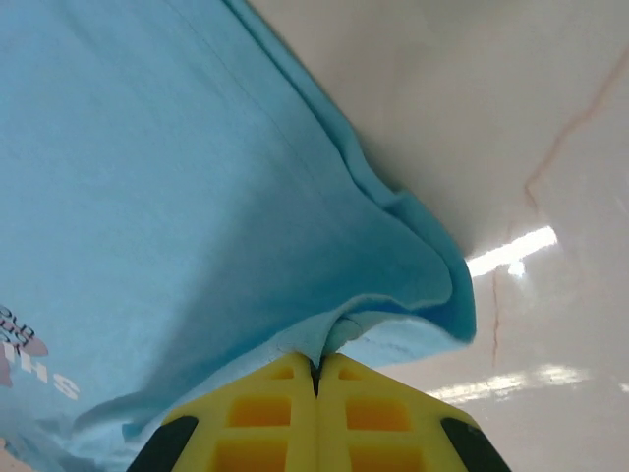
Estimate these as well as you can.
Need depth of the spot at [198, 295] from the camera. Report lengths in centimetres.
about 21.0 centimetres
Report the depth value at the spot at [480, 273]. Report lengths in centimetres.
about 14.8 centimetres
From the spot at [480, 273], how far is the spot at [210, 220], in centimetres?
about 11.8 centimetres
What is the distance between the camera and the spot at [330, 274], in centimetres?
about 17.0 centimetres
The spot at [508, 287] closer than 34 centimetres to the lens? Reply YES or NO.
YES
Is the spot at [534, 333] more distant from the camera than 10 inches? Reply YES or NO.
NO
